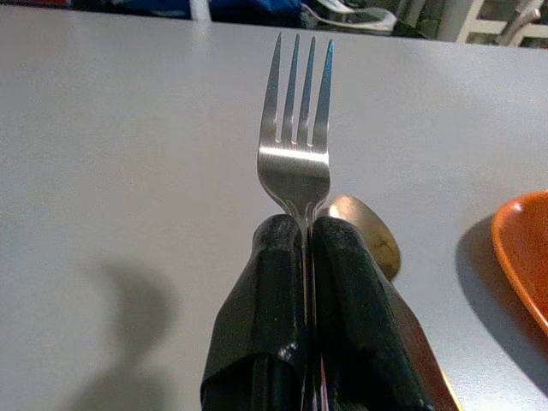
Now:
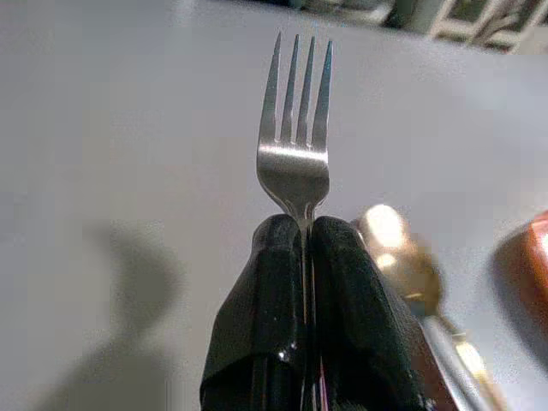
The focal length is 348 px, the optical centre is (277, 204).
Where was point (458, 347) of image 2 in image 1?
hidden
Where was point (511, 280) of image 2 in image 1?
[475, 261]
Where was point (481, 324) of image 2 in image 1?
[435, 297]
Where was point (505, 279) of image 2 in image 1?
[469, 261]
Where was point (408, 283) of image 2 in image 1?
hidden
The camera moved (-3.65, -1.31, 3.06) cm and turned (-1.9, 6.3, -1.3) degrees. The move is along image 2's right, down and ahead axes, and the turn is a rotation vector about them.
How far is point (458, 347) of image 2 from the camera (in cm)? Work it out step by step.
Match in image 1: hidden, so can't triangulate
Depth by eye: about 15.9 cm
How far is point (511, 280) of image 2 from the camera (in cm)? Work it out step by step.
Match in image 1: (475, 261)
Lens distortion: small
Corrected for the turn = (475, 261) rotated by (1.9, -6.3, 1.3) degrees = (425, 250)
Parallax in x = 425 - 511 = -86 px
Pixels from centre = 425 - 277 = 148 px
Depth = (focal length * move right - pixels from centre * move ahead) / parallax = (348 * (-3.65) - 148 * 3.06) / (-86) = (-1270.2 - 452.88) / (-86) = -1723.08 / (-86) = 20.0 cm
